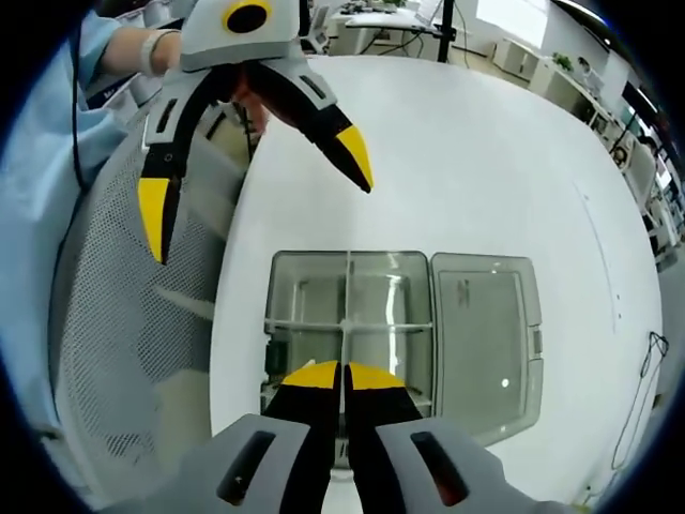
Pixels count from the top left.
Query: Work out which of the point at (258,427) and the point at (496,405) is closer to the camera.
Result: The point at (258,427)
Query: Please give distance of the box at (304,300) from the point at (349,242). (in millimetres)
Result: 69 mm
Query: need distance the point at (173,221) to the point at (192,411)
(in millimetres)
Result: 207 mm
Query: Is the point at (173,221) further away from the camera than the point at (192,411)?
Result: No
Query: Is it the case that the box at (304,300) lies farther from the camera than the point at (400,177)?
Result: No
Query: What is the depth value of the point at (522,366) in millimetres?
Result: 136 mm
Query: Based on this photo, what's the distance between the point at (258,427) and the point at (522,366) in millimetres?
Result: 206 mm
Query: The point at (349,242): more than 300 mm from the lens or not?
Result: No
